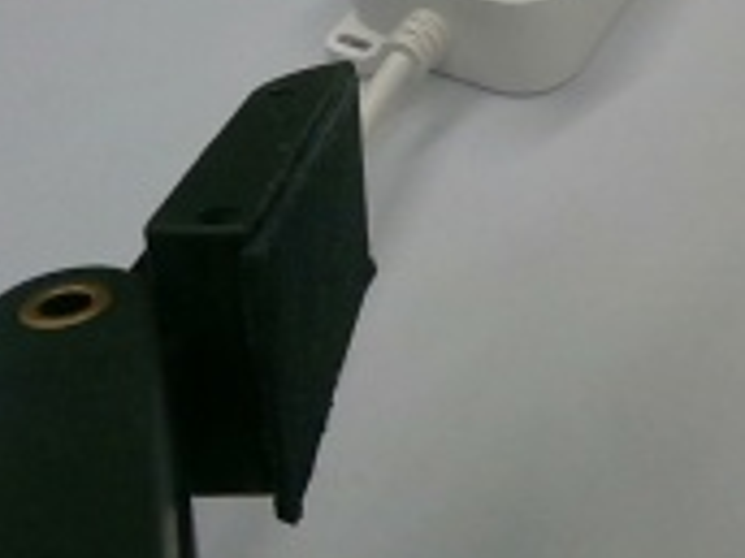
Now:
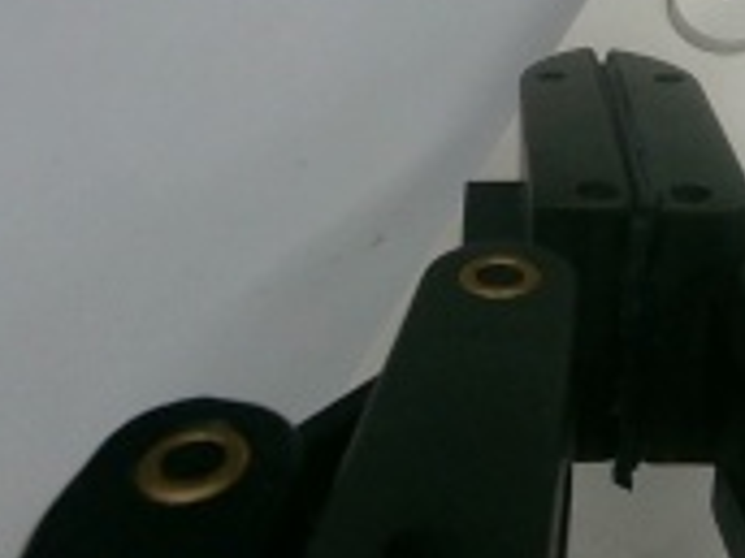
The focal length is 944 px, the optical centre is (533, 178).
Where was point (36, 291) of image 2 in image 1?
out of view
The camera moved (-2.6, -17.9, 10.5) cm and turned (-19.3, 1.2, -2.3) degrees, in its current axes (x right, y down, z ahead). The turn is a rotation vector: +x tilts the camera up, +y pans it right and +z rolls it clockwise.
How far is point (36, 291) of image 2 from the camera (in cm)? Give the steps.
Same point in image 1: out of view, so can't triangulate
Depth by eye ≈ 15.0 cm
